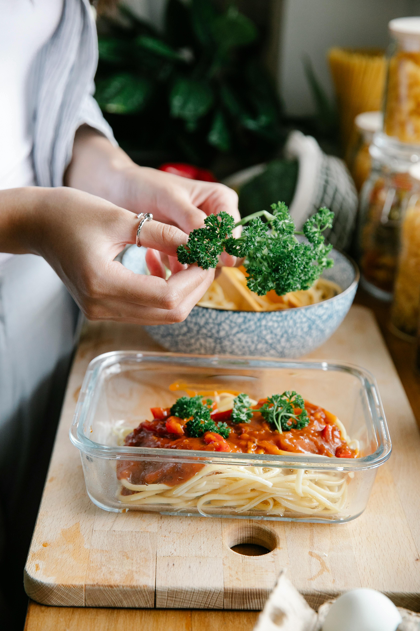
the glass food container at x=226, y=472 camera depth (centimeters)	55.1
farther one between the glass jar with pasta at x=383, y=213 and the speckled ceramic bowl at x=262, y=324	glass jar with pasta
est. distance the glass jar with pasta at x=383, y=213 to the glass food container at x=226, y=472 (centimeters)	35.7
